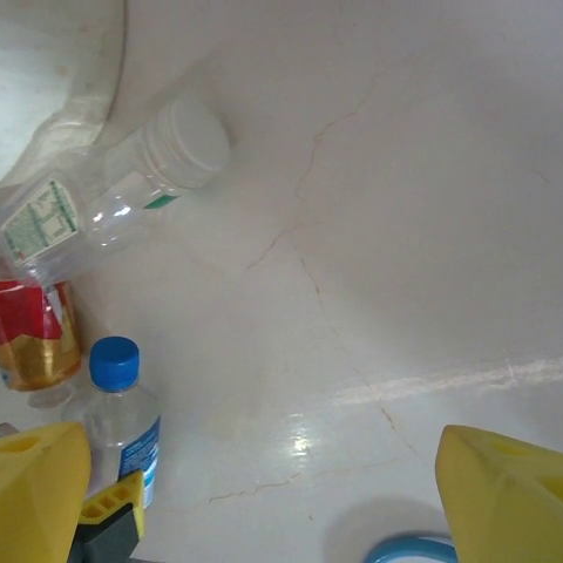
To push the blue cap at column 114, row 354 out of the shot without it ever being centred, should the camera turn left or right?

right

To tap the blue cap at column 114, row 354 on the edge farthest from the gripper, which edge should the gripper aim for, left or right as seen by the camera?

left

